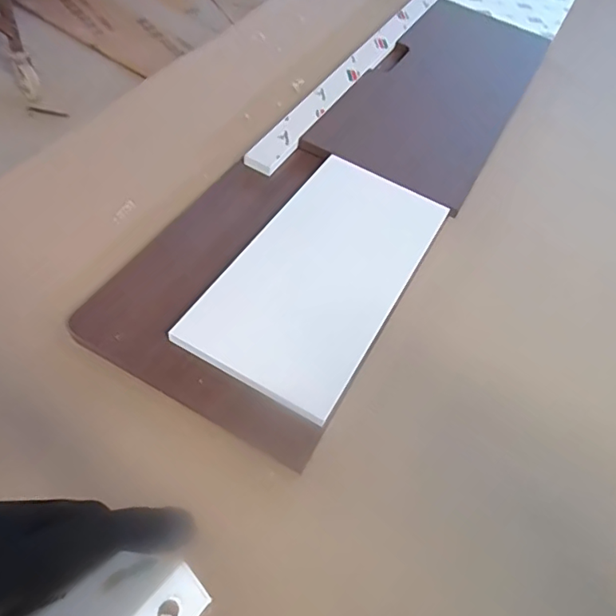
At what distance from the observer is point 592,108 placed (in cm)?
114.1

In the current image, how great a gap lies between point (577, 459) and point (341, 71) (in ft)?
2.652

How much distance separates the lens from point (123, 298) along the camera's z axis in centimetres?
68.6

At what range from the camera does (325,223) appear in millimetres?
808

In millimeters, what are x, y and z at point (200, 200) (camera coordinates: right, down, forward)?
(-166, -165, 822)

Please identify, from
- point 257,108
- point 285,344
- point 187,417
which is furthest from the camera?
point 257,108

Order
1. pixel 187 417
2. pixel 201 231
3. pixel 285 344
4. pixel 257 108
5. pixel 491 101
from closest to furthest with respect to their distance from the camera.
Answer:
pixel 187 417 → pixel 285 344 → pixel 201 231 → pixel 257 108 → pixel 491 101

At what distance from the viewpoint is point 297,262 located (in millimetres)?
753

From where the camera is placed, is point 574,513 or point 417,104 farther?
point 417,104

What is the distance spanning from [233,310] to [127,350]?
140 mm

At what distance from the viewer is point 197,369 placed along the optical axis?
0.637 meters

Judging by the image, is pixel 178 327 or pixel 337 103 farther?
pixel 337 103

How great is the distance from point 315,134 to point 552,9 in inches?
34.89

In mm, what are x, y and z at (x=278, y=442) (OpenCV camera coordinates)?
(-34, 156, 605)

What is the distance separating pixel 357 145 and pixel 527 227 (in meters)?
0.324

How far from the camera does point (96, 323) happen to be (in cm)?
65.7

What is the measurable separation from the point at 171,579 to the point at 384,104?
1002 mm

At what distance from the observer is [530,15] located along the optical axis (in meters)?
1.345

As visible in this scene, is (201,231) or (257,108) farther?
(257,108)

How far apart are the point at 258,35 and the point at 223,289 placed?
0.685 meters

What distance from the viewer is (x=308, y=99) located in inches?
38.85

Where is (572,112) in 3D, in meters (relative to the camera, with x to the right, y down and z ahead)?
(0.544, -0.401, 1.113)

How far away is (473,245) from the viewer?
813 mm
